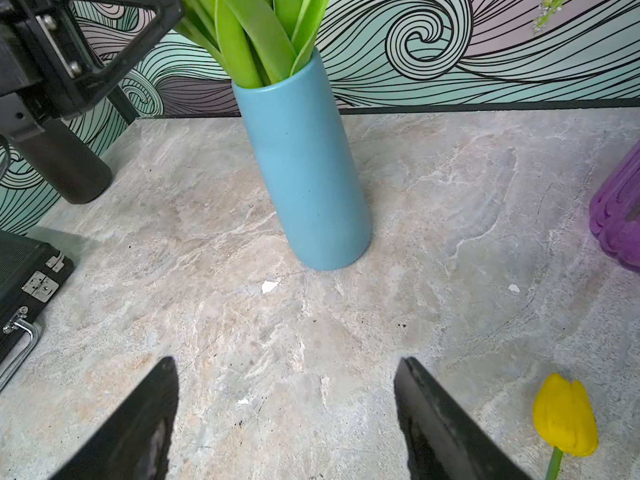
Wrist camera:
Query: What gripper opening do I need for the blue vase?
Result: 8 cm
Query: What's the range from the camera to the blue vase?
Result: 24 cm
